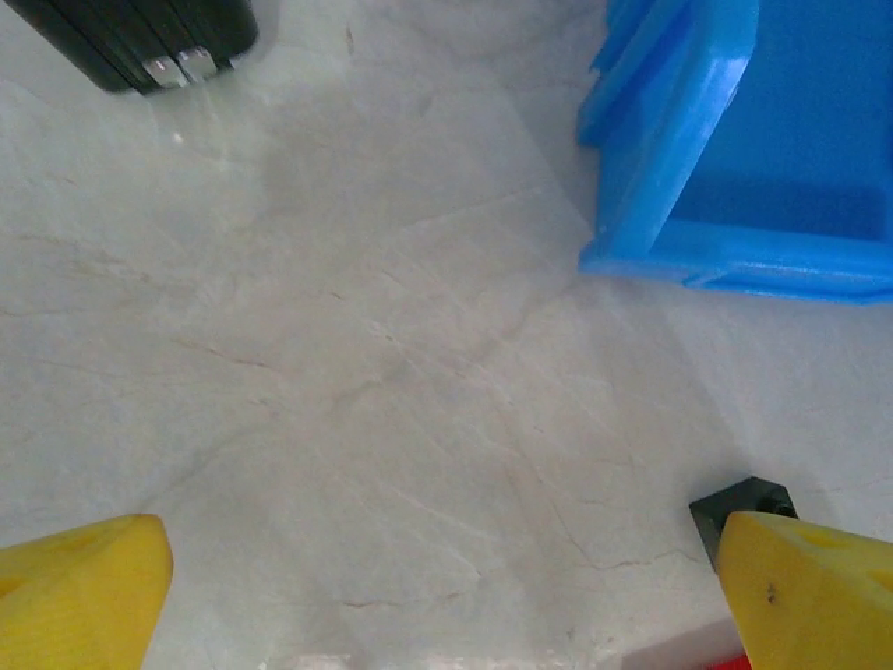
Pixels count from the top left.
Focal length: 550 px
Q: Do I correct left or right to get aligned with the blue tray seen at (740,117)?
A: Right for the blue tray seen at (740,117).
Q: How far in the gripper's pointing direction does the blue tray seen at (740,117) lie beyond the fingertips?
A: 18.3 cm from the fingertips.
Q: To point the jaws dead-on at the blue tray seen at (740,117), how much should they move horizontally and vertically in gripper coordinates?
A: You'd move 13.0 cm to the right and 5.5 cm up.
